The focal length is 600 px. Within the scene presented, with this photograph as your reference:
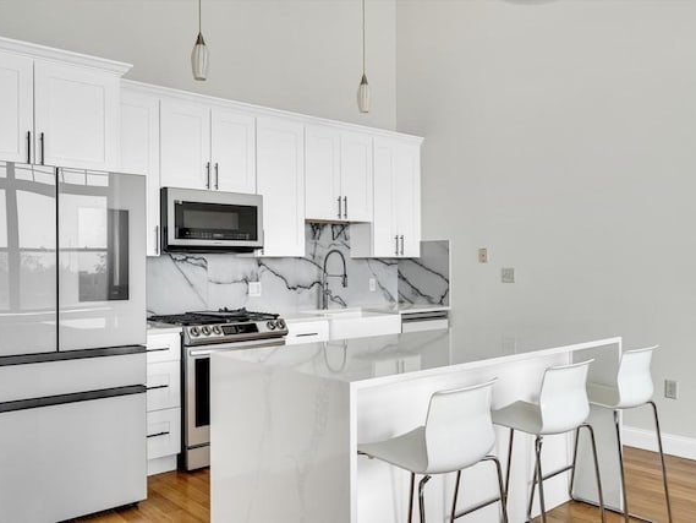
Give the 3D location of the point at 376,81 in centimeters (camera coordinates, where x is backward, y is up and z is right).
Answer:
(-575, 171, 27)

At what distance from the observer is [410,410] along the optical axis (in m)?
2.46

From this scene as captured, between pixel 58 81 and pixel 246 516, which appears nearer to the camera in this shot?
pixel 246 516

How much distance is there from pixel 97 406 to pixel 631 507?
2748 millimetres

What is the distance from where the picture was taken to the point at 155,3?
14.2ft

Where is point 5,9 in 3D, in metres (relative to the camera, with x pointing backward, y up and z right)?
(-3.71, 1.56, -2.12)

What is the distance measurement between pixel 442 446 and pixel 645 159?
3010 mm

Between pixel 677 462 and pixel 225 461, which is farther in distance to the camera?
pixel 677 462

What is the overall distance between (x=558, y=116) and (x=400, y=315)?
194 centimetres

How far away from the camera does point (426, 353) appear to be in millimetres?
2435

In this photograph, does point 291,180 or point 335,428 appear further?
point 291,180

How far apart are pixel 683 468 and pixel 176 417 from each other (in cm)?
309

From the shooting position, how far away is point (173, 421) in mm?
3656

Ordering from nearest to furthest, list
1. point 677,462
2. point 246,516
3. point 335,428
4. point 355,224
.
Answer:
point 335,428, point 246,516, point 677,462, point 355,224

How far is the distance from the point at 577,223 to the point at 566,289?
0.49 m

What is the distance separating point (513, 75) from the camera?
486 cm

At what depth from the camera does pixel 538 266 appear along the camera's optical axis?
4691 millimetres

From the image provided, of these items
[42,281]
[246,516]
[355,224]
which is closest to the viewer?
[246,516]

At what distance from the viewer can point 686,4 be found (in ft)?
12.8

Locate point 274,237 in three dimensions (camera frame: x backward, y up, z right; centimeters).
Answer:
(-453, 18, -55)

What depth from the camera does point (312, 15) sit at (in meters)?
5.30

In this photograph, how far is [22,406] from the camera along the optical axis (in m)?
2.73

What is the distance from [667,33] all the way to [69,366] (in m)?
4.11
